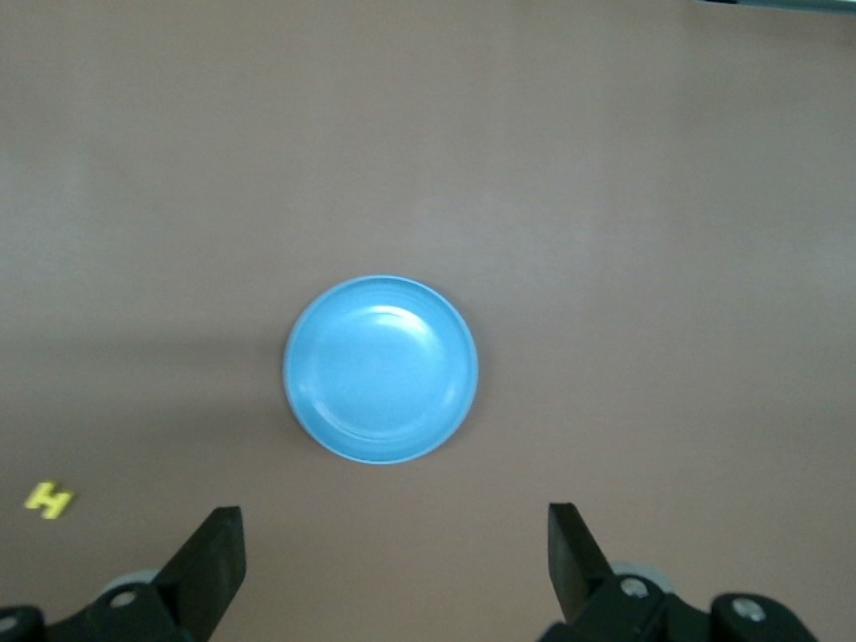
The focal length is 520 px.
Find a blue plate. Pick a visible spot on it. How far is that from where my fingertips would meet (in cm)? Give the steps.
Where the fingertips would meet: pixel (397, 511), depth ≈ 16.4 cm
Blue plate: pixel (381, 361), depth ≈ 55.6 cm
Forward = object depth − fingertip depth = 55.6 − 16.4 = 39.2 cm
Right of the fingertips ≈ -4.2 cm
Down from the fingertips ≈ -1.8 cm
Distance = √(forward² + right² + down²) = √(39.2² + (-4.2)² + (-1.8)²) = 39.5 cm
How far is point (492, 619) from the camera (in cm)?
58.7
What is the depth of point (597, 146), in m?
0.563
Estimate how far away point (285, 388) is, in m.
0.554
